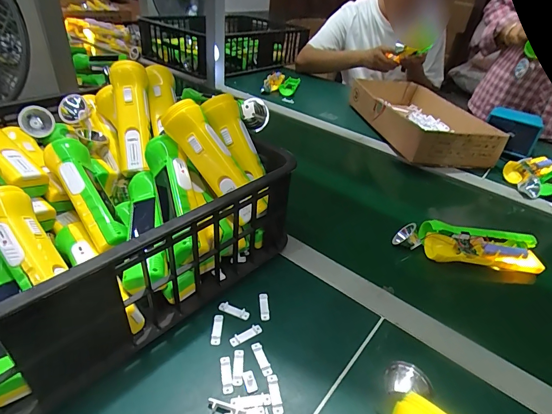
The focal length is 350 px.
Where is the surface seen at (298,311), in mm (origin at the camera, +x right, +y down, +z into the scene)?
(26, 125, 422)

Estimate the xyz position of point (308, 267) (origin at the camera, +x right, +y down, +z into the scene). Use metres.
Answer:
(0.045, 0.084, 0.486)

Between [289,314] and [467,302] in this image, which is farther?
[467,302]

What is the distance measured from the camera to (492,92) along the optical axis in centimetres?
112.8

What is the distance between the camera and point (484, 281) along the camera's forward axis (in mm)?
527

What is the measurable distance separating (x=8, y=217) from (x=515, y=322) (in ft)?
2.074

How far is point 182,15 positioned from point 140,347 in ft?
4.411

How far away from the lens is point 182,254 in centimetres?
37.4

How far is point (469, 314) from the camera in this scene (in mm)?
514

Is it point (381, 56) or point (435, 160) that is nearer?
point (435, 160)

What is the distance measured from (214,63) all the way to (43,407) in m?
0.976

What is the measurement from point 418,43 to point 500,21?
0.260 meters

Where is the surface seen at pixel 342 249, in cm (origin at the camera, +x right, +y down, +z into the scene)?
(10.3, 6.5, 54.5)

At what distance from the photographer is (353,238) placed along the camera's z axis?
0.545m

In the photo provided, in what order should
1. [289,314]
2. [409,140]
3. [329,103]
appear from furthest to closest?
[329,103]
[409,140]
[289,314]

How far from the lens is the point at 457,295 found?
525 millimetres

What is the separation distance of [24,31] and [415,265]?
65.3cm

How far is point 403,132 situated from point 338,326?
0.532 m

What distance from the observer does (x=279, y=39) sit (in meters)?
1.443

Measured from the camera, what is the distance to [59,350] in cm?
29.1

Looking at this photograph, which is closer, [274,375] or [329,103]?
[274,375]

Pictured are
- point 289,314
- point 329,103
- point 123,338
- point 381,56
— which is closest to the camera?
point 123,338

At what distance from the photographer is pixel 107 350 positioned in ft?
1.098
